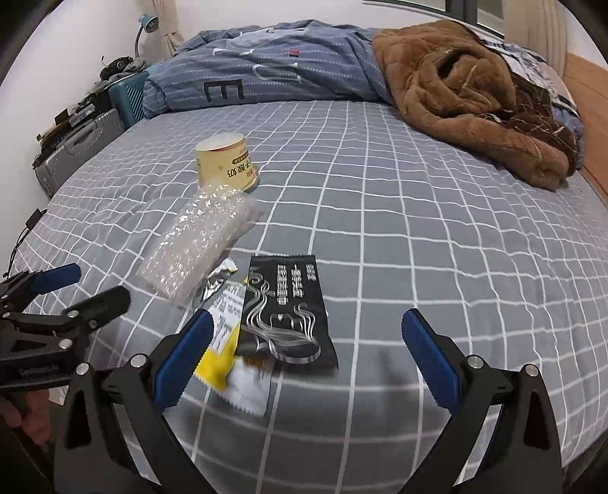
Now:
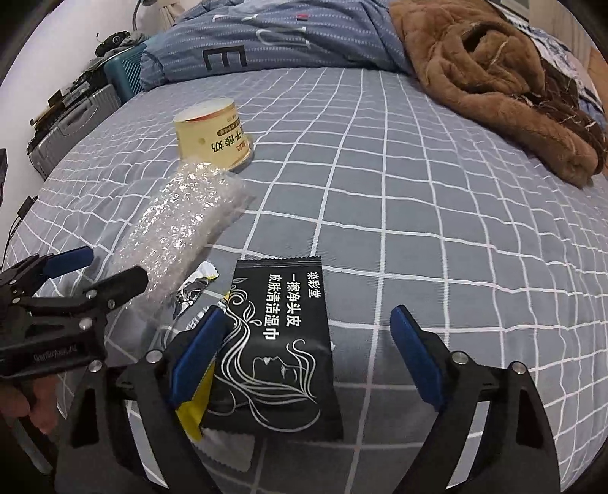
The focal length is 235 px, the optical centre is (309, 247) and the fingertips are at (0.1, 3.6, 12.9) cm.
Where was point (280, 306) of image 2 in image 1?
[287, 284]
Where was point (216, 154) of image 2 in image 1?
[231, 178]
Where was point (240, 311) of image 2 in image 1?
[258, 287]
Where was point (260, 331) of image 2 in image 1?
[274, 299]
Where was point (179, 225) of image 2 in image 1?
[206, 231]
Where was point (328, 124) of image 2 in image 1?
[318, 154]
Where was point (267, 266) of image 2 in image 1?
[275, 260]
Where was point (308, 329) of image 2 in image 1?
[309, 298]
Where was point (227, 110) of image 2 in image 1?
[240, 144]
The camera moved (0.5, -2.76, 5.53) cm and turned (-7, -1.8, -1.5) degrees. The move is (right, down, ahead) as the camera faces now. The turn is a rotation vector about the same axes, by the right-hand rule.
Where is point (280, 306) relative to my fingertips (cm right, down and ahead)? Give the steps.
In image 1: (287, 284)
Lens distortion: small
Without the rotation = (287, 284) rotated by (7, 1.8, 1.5) degrees = (294, 254)
Disparity in y = 254 − 306 = -52 px
Pixels from centre = 254 − 247 = 7 px
Depth = (focal length × move down − pixels from centre × move ahead) / disparity = (235 × (-2.76) − 7 × 5.53) / (-52) = (-648.6 − 38.71) / (-52) = -687.31 / (-52) = 13.2 cm
Right of the camera = (x − centre x) × depth / focal length = (280 − 309) × 13.2 / 235 = -1.6 cm
Down from the camera = (y − centre y) × depth / focal length = (306 − 247) × 13.2 / 235 = 3.3 cm
From the fingertips = (right, down, depth) − fingertips = (-1.6, 3.3, 13.2) − (0.1, 3.6, 12.9) = (-1.7, -0.3, 0.3) cm
Between the fingers? yes
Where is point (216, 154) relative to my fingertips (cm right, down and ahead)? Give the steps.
In image 1: (231, 178)
Lens distortion: too large to triangulate
Depth ≈ 19.8 cm
Right of the camera ≈ -8.9 cm
Down from the camera ≈ -8.9 cm
From the fingertips = (right, down, depth) − fingertips = (-8.9, -8.9, 19.8) − (0.1, 3.6, 12.9) = (-9.0, -12.5, 6.9) cm
Between the fingers? no
